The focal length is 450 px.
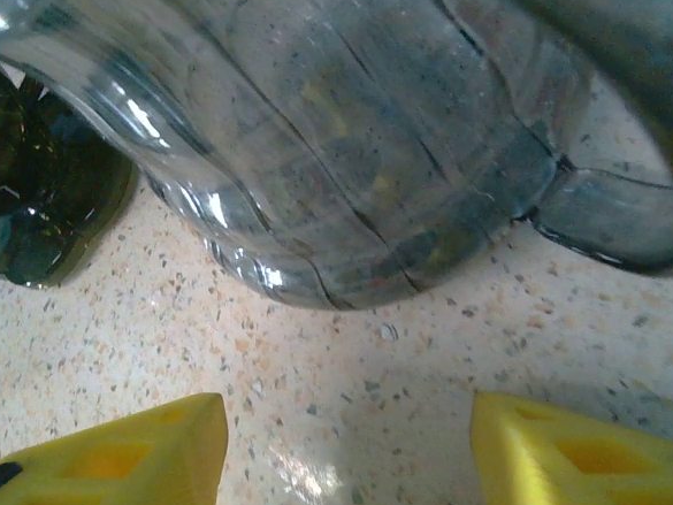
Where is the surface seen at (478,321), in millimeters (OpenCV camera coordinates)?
(33, 16, 104)

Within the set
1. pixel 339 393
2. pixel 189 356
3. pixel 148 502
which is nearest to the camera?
pixel 148 502

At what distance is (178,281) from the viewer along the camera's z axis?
154 millimetres

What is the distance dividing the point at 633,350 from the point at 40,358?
20.0 cm

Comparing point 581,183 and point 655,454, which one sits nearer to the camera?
point 655,454

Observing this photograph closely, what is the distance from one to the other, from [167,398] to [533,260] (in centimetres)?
11.4

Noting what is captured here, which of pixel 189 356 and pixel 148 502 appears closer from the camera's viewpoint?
pixel 148 502

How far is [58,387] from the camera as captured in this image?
0.169 metres

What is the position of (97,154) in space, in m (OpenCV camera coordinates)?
(-0.097, -0.040, 0.183)

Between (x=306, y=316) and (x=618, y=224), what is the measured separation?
79 millimetres

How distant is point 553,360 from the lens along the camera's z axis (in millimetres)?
94

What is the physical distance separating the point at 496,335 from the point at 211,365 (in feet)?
0.275

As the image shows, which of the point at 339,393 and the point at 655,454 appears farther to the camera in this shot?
the point at 339,393

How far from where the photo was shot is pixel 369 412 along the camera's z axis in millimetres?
110

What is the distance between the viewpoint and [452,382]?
0.102 meters

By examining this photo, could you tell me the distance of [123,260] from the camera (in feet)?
0.561

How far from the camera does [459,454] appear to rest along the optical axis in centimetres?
9.7

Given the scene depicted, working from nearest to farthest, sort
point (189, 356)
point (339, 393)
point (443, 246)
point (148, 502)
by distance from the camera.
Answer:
point (148, 502) → point (443, 246) → point (339, 393) → point (189, 356)

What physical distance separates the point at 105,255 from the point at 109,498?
13.9 centimetres

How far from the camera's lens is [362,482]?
0.347 feet

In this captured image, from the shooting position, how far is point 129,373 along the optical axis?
153 millimetres

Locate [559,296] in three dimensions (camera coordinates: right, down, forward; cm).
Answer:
(4.8, 0.9, 9.7)
